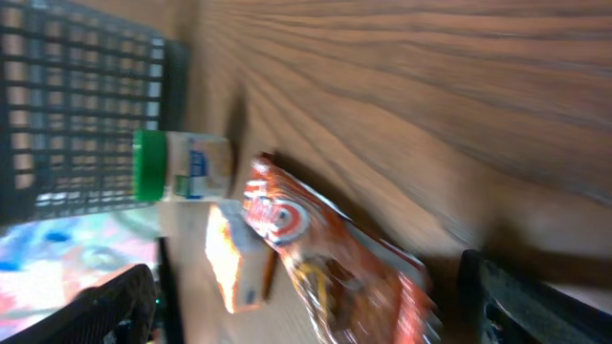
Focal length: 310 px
**From the jaws, how far left or right is the snack packet at (360, 280)? Roughly is fine. Tell me briefly.**
Estimate: 2 cm right.

**The snack packet at (360, 280) is how far from the camera? Roughly is fine. Answer in a sentence.**
I'd say 12 cm.

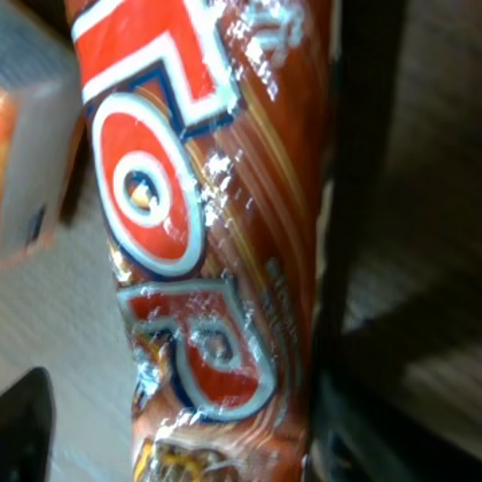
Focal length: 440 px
**The snack packet at (205, 68) is how far from the camera? Roughly is fine. Answer in a sentence.**
I'd say 6 cm.

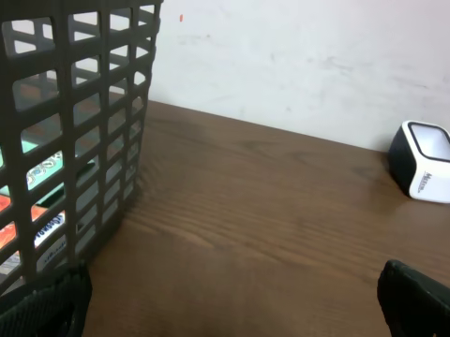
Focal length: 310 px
**The grey basket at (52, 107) is how far from the camera? Roughly is fine. Answer in a sentence.**
I'd say 15 cm.

